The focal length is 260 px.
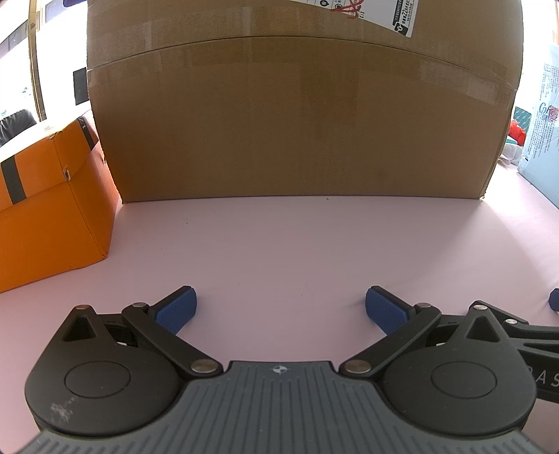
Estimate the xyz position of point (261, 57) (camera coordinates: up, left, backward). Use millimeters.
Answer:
(125, 14, -162)

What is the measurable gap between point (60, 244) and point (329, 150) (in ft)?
0.774

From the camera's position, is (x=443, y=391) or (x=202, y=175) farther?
(x=202, y=175)

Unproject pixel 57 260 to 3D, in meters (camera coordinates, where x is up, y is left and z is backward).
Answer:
(-0.026, 0.181, -0.154)

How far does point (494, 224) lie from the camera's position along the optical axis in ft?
0.703

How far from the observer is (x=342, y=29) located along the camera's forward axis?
0.147 m

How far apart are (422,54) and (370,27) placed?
50mm

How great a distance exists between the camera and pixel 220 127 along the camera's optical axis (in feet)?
0.654

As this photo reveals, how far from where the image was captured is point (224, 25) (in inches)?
5.69

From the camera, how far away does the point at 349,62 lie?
165 millimetres

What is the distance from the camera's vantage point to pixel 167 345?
0.068m

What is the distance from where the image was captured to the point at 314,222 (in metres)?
0.216

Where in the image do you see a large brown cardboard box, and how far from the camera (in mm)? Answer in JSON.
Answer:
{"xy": [300, 115], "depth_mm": 194}

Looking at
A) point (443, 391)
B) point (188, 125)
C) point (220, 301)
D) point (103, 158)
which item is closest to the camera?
point (443, 391)

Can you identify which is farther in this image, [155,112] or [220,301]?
[155,112]

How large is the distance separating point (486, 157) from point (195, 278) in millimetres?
308

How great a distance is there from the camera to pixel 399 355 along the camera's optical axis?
0.064m

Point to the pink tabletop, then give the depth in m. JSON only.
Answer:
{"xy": [297, 244], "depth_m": 0.195}

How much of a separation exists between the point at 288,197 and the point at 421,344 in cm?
19.1

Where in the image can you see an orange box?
(49, 210)
